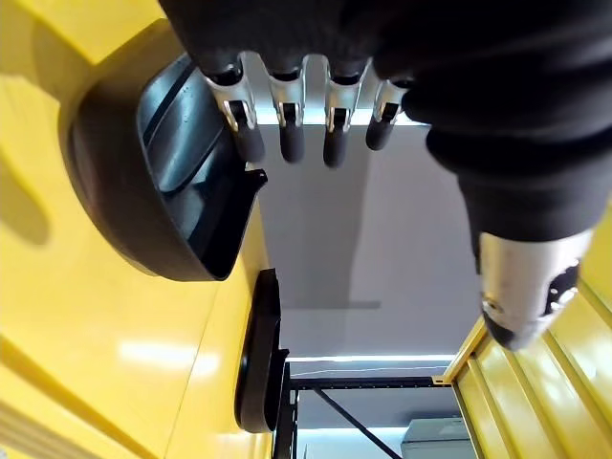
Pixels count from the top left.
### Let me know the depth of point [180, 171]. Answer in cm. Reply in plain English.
From where the picture was taken, point [180, 171] is about 24.8 cm away.

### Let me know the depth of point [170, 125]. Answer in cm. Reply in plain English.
From where the picture was taken, point [170, 125] is about 23.2 cm away.

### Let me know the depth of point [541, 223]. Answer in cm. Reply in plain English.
From where the picture was taken, point [541, 223] is about 6.7 cm away.

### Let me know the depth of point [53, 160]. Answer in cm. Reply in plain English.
From where the picture was taken, point [53, 160] is about 14.2 cm away.

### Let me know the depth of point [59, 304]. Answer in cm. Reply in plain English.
From where the picture was taken, point [59, 304] is about 14.4 cm away.

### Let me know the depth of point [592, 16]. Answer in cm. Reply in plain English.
From where the picture was taken, point [592, 16] is about 4.6 cm away.

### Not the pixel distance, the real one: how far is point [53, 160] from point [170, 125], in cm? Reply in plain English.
Going straight from point [53, 160] to point [170, 125] covers 10.5 cm.

